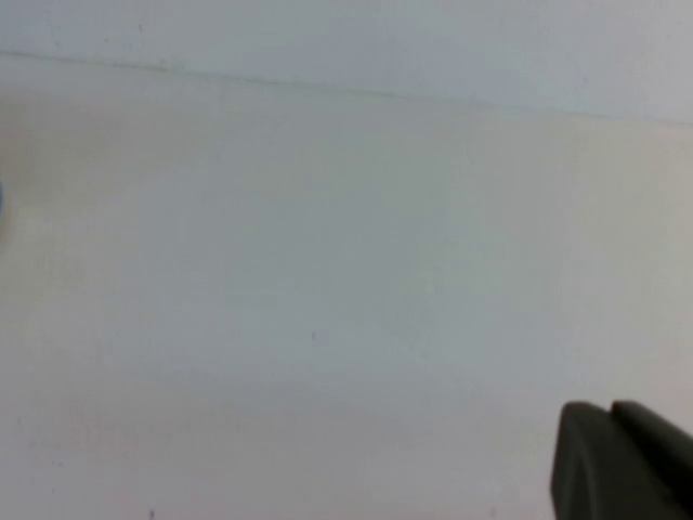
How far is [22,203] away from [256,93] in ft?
0.72

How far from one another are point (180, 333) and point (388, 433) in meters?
0.12

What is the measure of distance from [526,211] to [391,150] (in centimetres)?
11.3

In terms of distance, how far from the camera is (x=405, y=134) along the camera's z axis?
52.5 cm

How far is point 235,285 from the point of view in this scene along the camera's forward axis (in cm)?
36.9

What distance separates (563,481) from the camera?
11.4 centimetres

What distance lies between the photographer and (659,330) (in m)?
0.38

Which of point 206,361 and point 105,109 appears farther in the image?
point 105,109

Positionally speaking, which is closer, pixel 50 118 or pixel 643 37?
pixel 50 118

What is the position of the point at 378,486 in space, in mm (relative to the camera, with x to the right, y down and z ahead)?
(15, 92, 285)

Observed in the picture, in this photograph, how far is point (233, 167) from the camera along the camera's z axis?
460mm

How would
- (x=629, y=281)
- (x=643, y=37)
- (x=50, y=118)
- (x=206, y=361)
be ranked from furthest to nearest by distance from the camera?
(x=643, y=37)
(x=50, y=118)
(x=629, y=281)
(x=206, y=361)

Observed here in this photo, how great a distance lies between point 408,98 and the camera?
0.58 meters

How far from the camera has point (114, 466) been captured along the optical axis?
10.93 inches

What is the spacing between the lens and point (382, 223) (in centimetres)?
43.1

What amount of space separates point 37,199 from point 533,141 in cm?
37.4

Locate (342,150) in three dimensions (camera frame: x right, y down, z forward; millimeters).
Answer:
(-1, -94, 495)

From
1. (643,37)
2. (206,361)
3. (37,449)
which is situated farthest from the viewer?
(643,37)

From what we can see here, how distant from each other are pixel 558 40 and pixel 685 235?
0.20 m

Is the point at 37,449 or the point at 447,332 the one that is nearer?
the point at 37,449

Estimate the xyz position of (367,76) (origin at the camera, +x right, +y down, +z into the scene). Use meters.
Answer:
(0.020, -0.171, 0.569)

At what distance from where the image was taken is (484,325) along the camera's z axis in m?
0.37
